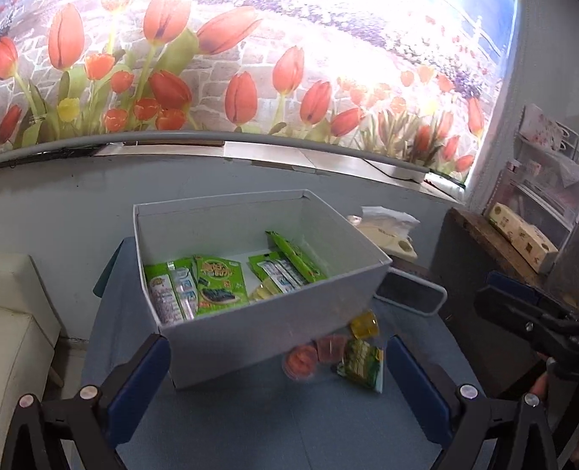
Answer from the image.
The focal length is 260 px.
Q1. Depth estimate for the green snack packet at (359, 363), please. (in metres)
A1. 0.292 m

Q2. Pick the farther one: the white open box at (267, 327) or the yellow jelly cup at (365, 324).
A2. The yellow jelly cup

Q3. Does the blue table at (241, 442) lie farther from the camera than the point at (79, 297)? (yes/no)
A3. No

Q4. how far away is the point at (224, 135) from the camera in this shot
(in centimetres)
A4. 44.8 cm

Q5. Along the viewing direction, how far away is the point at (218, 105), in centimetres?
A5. 42.0 cm

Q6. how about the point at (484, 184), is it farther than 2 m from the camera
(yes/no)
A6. No

